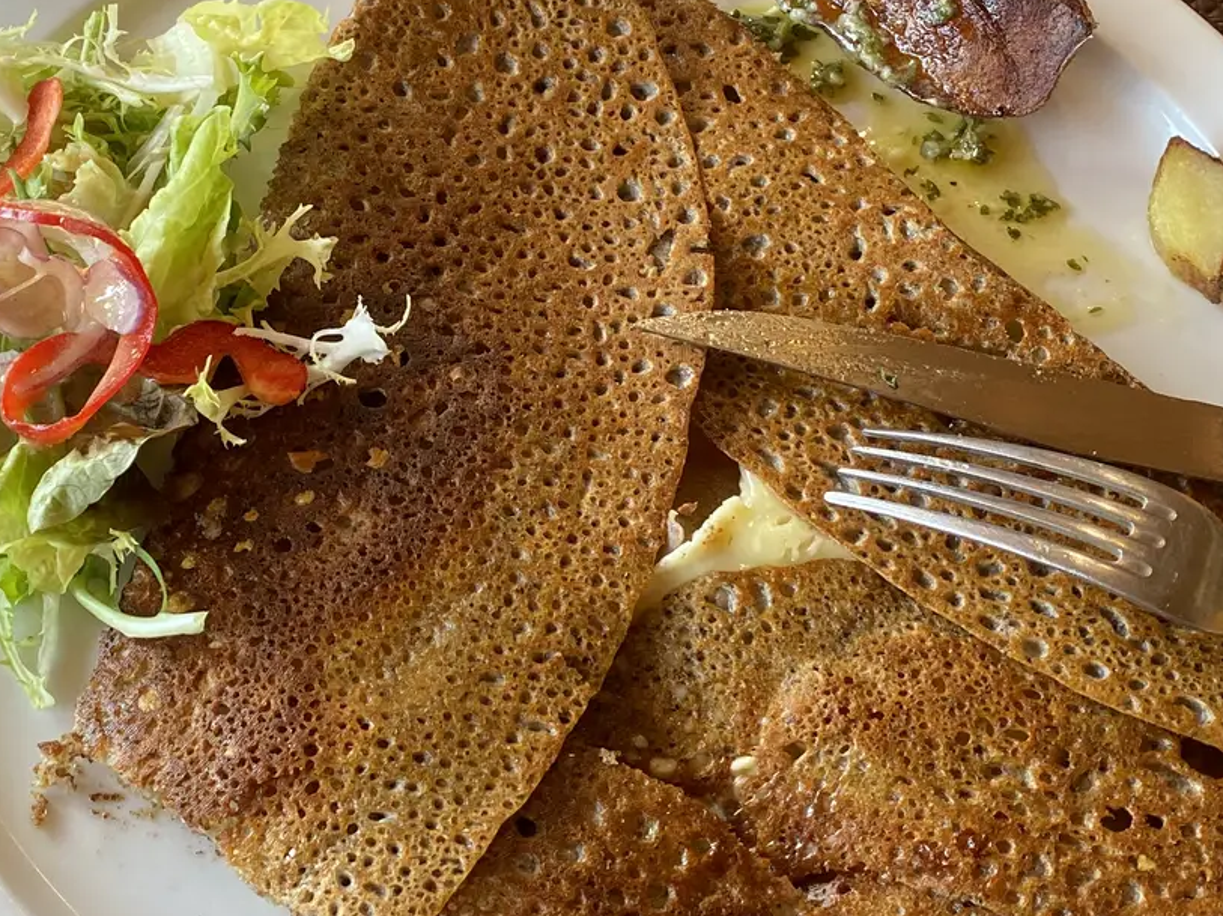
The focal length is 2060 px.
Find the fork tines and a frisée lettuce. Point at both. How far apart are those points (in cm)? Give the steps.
Fork tines: pixel (996, 513), depth ≈ 32.3 cm
Frisée lettuce: pixel (179, 253), depth ≈ 33.1 cm
Offset across the image ≈ 13.6 cm
Depth offset = 33.1 − 32.3 = 0.8 cm
Straight-line distance = √(offset across the image² + depth offset²) = √(13.6² + 0.8²) = 13.6 cm
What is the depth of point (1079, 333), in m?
0.350
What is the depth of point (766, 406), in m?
0.338
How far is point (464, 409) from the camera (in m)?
0.340
